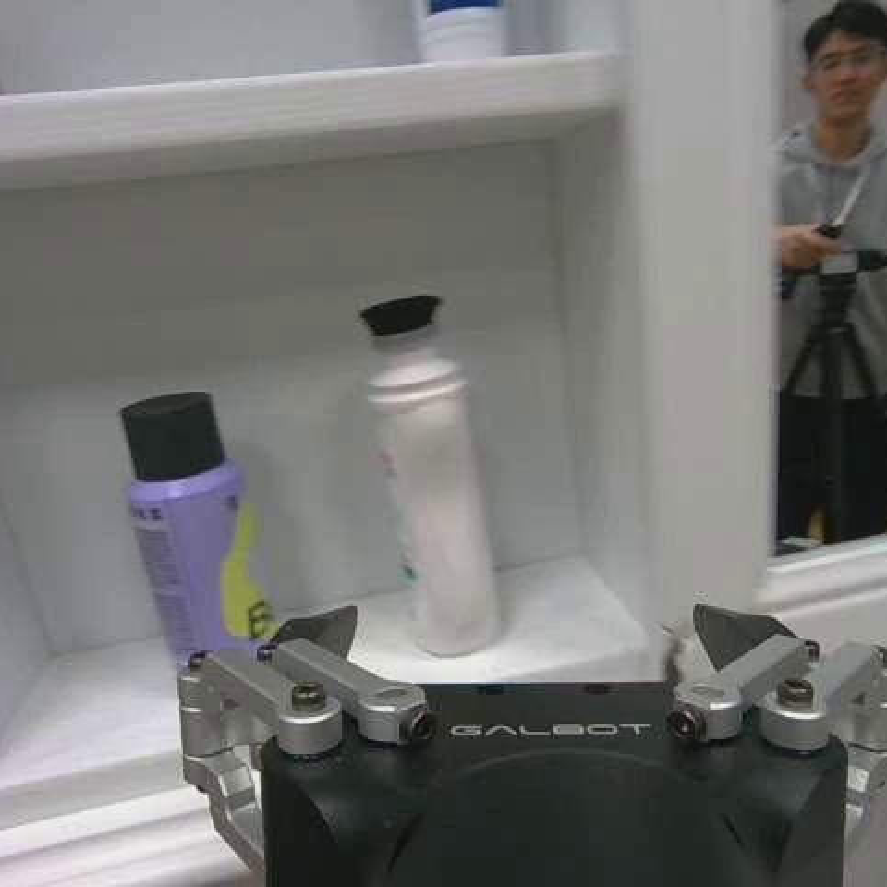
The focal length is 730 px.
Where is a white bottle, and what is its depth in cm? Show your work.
Position in the image: (418, 392)
Endpoints: (399, 301), (467, 653)
Span in pixels = √((467 - 399)² + (653 - 301)²) = 359 px
Actual span ≈ 14.5 cm
Depth = focal length × actual span / span in pixels = 730 × 14.5 / 359 = 29.5 cm
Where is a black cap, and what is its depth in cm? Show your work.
Position in the image: (172, 433)
Endpoints: (130, 447), (216, 425)
Span in pixels = √((216 - 130)² + (447 - 425)²) = 89 px
Actual span ≈ 3.0 cm
Depth = focal length × actual span / span in pixels = 730 × 3.0 / 89 = 24.6 cm
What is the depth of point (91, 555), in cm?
32.2
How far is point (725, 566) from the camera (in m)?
0.28
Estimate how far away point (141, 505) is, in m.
0.26
